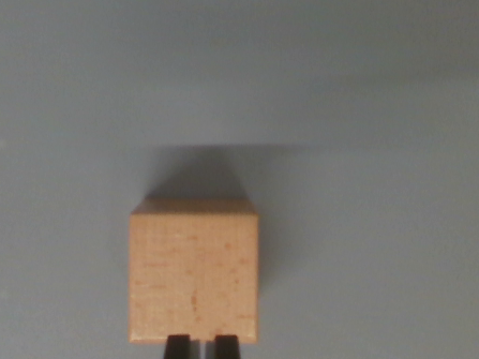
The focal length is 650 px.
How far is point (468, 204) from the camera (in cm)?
26.4
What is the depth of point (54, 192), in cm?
26.2
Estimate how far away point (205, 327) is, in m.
0.221
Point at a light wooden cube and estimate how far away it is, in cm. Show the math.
Pixel: (192, 247)
Edges: (130, 271), (257, 271)
Apparent size = 257 - 130 = 127 px
Physical size ≈ 4.3 cm
Depth = focal length * physical size / apparent size = 650 * 4.3 / 127 = 22.0 cm
